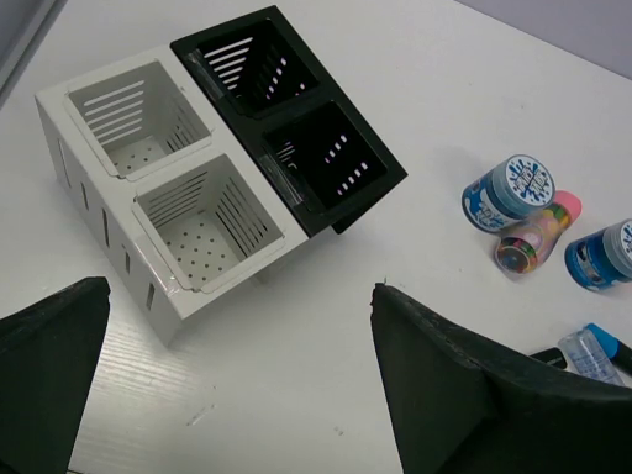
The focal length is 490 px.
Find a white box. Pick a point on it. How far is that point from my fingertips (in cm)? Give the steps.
Where the fingertips would meet: pixel (236, 292), depth ~ 14.9 cm
White box: pixel (187, 217), depth ~ 43.8 cm
Ahead = object depth - fingertip depth = 43.8 - 14.9 = 28.9 cm
Right of the fingertips ~ -5.7 cm
Down from the fingertips ~ -3.5 cm
Total distance = sqrt(ahead**2 + right**2 + down**2) = sqrt(28.9**2 + (-5.7)**2 + (-3.5)**2) = 29.7 cm
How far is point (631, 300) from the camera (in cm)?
57.0
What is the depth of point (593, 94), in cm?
69.3
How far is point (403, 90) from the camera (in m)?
0.598
